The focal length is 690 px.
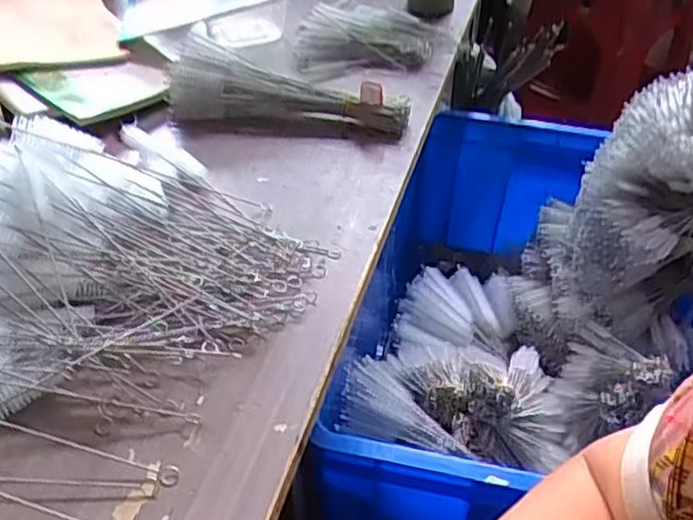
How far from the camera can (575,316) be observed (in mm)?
792

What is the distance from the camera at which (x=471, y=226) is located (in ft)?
3.873

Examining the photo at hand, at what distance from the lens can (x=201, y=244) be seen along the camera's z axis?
1.629 ft

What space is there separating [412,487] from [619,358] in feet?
0.943

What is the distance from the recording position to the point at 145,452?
1.298ft

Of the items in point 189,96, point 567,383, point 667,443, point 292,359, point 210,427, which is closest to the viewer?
point 667,443

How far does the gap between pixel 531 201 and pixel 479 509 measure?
64.2 cm

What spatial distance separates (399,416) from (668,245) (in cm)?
35.2

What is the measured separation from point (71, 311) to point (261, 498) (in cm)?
17.4

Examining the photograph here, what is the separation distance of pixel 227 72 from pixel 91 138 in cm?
20.8

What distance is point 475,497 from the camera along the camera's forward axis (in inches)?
21.67

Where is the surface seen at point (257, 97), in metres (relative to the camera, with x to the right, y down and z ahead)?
(-0.083, -0.152, 0.649)

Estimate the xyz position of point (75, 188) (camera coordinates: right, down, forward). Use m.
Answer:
(-0.190, -0.050, 0.487)

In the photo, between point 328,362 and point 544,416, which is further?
point 544,416

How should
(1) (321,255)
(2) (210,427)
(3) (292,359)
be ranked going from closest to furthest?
(2) (210,427), (3) (292,359), (1) (321,255)

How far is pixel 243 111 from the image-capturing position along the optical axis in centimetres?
65.8

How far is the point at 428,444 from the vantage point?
63.4cm

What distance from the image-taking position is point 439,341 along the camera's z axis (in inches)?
32.87

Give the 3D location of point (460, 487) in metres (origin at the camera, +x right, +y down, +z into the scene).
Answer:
(0.091, 0.181, 0.549)

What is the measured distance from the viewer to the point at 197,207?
533 millimetres

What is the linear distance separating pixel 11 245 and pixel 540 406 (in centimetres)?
51.3

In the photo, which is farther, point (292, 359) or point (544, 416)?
point (544, 416)

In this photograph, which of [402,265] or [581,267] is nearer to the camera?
[581,267]
